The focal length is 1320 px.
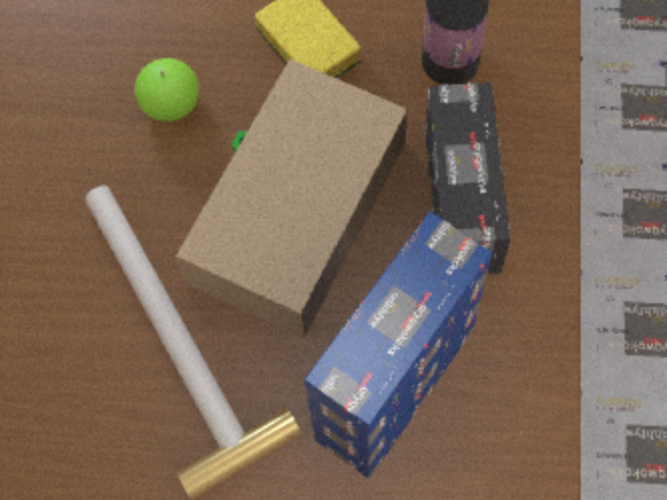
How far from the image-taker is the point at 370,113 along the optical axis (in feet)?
4.083

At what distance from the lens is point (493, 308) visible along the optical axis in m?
1.258

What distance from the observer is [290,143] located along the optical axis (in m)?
1.236

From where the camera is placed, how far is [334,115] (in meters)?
1.245

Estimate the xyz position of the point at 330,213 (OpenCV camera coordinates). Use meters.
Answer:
(-0.003, -0.033, 1.211)

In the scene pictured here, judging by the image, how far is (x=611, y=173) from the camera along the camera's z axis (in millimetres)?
1987

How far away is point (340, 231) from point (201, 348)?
173mm

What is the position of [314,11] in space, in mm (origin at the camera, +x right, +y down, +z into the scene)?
(-20, -243, 1336)

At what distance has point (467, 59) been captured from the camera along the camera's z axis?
4.229ft

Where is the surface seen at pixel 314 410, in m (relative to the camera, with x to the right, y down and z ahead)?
(-0.015, 0.130, 1.095)

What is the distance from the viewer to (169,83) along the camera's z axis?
1.285 meters

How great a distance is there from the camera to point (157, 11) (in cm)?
137.8

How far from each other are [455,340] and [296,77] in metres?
0.297

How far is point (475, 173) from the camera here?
1.201m

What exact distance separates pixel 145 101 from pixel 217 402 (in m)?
0.302
